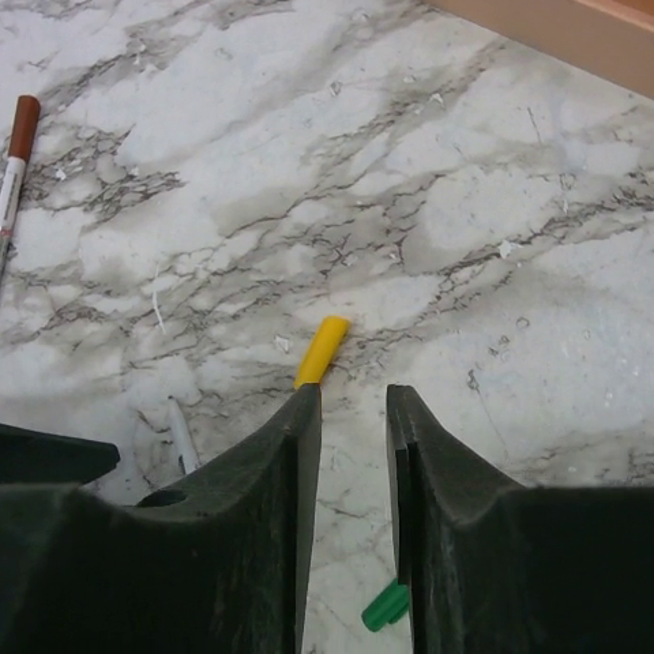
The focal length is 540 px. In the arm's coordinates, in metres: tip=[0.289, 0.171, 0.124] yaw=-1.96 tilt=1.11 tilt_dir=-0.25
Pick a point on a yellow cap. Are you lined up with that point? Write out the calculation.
Yellow cap: at (322, 352)
Going straight down, the gripper lands at: (426, 414)
Error right in the picture ≈ -0.048 m
Error up in the picture ≈ 0.031 m
Picture right, in the arm's axes = (cos(yaw), sin(yaw)) = (cos(-1.96), sin(-1.96)) = (-0.379, -0.925)
Picture up, in the arm's axes = (-sin(yaw), cos(yaw)) = (0.925, -0.379)
Move = error right · picture right + error up · picture up = -0.048 · (-0.379, -0.925) + 0.031 · (0.925, -0.379) = (0.047, 0.033) m
New position = tip + move = (0.289, 0.171) + (0.047, 0.033) = (0.336, 0.204) m
Distance to move = √(0.047² + 0.033²) = 0.057 m
Lined up (within 0.02 m)? 0.057 ≥ 0.02, so no
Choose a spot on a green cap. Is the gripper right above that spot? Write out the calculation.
Green cap: at (383, 606)
Going straight down, the gripper lands at: (426, 414)
Error right in the picture ≈ -0.020 m
Error up in the picture ≈ -0.085 m
Picture right, in the arm's axes = (cos(yaw), sin(yaw)) = (cos(-1.96), sin(-1.96)) = (-0.379, -0.925)
Picture up, in the arm's axes = (-sin(yaw), cos(yaw)) = (0.925, -0.379)
Move = error right · picture right + error up · picture up = -0.020 · (-0.379, -0.925) + (-0.085) · (0.925, -0.379) = (-0.071, 0.051) m
New position = tip + move = (0.289, 0.171) + (-0.071, 0.051) = (0.218, 0.222) m
Distance to move = √((-0.071)² + 0.051²) = 0.087 m
Lined up (within 0.02 m)? 0.087 ≥ 0.02, so no
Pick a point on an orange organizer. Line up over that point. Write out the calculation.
Orange organizer: at (649, 55)
Going straight down, the gripper lands at: (426, 414)
Error right in the picture ≈ 0.110 m
Error up in the picture ≈ 0.151 m
Picture right, in the arm's axes = (cos(yaw), sin(yaw)) = (cos(-1.96), sin(-1.96)) = (-0.379, -0.925)
Picture up, in the arm's axes = (-sin(yaw), cos(yaw)) = (0.925, -0.379)
Move = error right · picture right + error up · picture up = 0.110 · (-0.379, -0.925) + 0.151 · (0.925, -0.379) = (0.098, -0.159) m
New position = tip + move = (0.289, 0.171) + (0.098, -0.159) = (0.387, 0.012) m
Distance to move = √(0.098² + (-0.159)²) = 0.187 m
Lined up before the move (within 0.02 m)? 0.187 ≥ 0.02, so no
